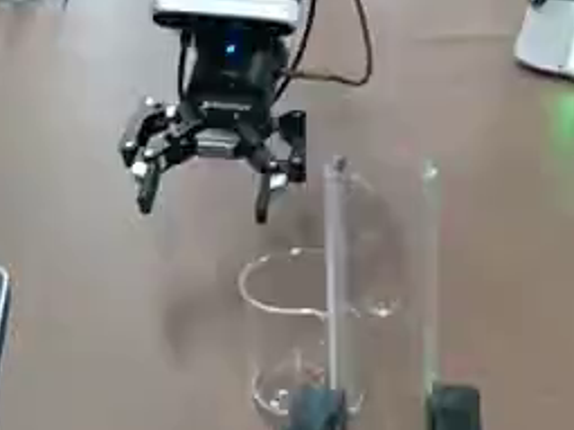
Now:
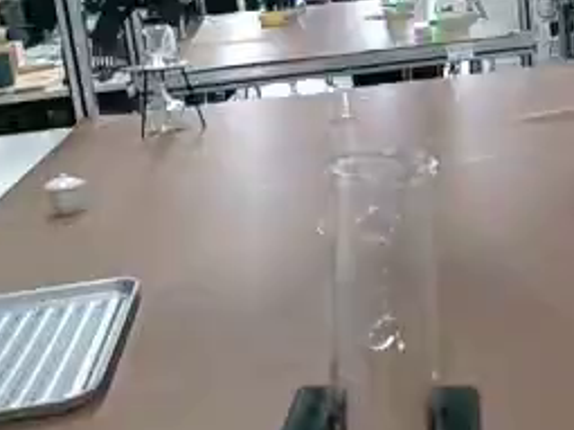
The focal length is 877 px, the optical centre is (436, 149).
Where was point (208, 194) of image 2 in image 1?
[79, 118]
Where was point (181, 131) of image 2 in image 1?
[38, 2]
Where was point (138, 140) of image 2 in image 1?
out of view
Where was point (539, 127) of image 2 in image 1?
[448, 55]
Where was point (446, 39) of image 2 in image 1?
out of view
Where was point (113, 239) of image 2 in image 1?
out of view
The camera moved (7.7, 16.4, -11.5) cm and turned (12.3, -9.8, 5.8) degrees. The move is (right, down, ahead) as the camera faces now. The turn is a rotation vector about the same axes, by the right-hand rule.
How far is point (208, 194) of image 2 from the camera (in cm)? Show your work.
Same point in image 1: (79, 118)
Lens distortion: small
Without the rotation = (79, 118) rotated by (-12.3, 9.8, -5.8) degrees = (247, 333)
Shift in y = 333 - 194 = 139 px
Pixels from centre = 333 - 149 = 184 px
Depth = (focal length · move down - pixels from centre · move ahead) / shift = (877 · 16.4 - 184 · (-11.5)) / 139 = (14382.8 - (-2116)) / 139 = 16498.8 / 139 = 118.7 cm
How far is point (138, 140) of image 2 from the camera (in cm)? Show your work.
Same point in image 1: out of view, so can't triangulate
Estimated depth ≈ 161.3 cm
